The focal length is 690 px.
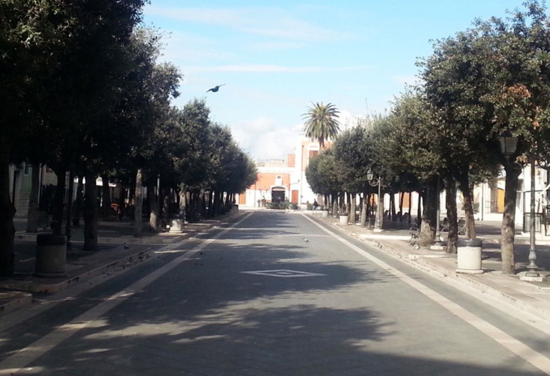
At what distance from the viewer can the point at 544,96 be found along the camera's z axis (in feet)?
56.7

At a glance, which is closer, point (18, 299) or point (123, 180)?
point (18, 299)

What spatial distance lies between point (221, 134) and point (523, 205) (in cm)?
2356

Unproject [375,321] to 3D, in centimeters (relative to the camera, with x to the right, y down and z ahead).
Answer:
(170, 226, 1175)

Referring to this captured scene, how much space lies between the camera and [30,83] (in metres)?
11.0

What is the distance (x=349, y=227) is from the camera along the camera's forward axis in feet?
176

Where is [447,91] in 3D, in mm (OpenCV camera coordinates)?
(4613, -2567, 18578)

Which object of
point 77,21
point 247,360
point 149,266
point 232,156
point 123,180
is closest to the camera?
point 247,360

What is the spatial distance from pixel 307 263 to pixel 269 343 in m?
13.2

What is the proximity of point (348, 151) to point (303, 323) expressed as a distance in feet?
134

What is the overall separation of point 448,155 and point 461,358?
495 inches

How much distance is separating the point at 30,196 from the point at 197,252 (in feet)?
30.6

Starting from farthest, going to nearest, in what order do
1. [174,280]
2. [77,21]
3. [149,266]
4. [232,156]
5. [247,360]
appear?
[232,156] → [149,266] → [174,280] → [77,21] → [247,360]

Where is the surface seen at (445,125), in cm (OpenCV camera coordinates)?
(465, -169, 1894)

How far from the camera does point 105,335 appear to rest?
1006 centimetres

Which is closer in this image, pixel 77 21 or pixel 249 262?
pixel 77 21

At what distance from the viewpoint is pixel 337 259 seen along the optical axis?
82.3ft

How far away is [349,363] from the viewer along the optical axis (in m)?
8.58

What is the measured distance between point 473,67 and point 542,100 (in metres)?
1.91

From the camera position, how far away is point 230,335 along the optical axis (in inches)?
403

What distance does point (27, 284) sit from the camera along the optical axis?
14516 millimetres

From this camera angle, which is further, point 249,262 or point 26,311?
point 249,262

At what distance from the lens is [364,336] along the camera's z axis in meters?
10.4
